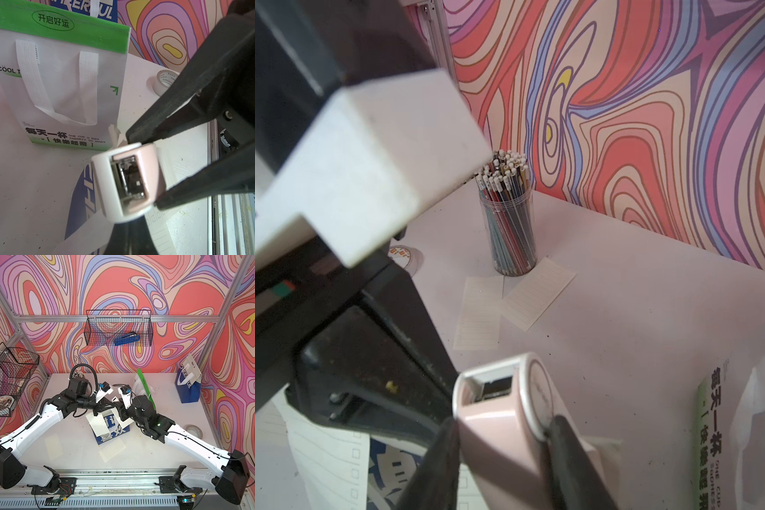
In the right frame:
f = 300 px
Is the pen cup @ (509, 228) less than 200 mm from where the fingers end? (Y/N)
N

